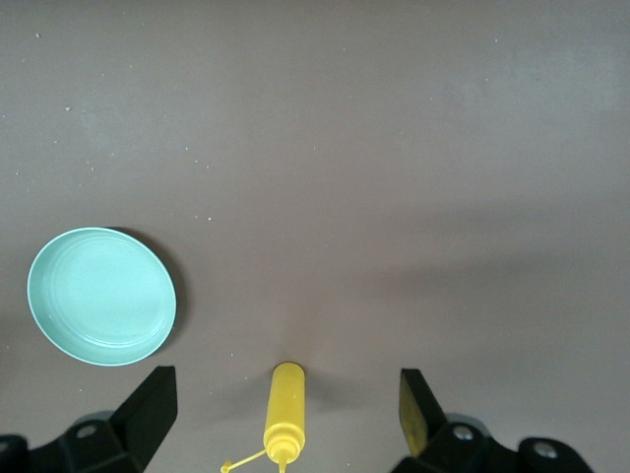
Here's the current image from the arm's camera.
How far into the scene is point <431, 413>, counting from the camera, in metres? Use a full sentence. In this image, the depth of point <431, 413> is roughly 0.115m.
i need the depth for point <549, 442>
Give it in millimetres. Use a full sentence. Relative to the camera, point <549, 442> sits at a depth of 97mm.
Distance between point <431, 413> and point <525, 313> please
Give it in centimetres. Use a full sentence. The Euclidean distance from point <431, 413> to point <525, 313> measures 50.9cm.
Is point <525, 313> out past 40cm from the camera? yes
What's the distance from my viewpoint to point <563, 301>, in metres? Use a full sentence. The estimated depth of point <563, 301> from the camera is 0.543m.
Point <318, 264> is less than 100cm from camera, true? yes
